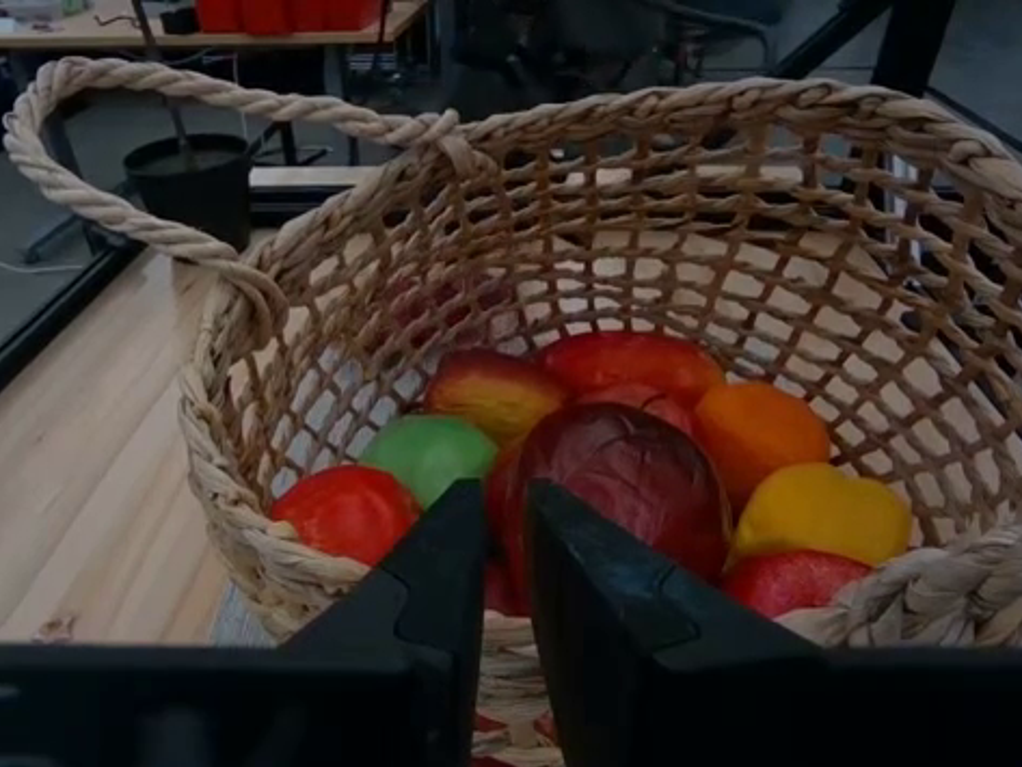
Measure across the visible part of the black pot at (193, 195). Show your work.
Actual size ≈ 10.3 cm
Edges: (137, 192), (249, 192)
Size in the image = 249 - 137 = 112 px
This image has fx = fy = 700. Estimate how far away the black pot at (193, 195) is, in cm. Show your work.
Distance from the camera = focal length · actual size / size in the image = 700 · 10.3 / 112 = 64.4 cm
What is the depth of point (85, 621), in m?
0.361
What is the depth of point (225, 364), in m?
0.231
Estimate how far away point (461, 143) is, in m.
0.294
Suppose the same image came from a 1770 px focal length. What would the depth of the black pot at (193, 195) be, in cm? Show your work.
Distance from the camera = focal length · actual size / size in the image = 1770 · 10.3 / 112 = 162.8 cm
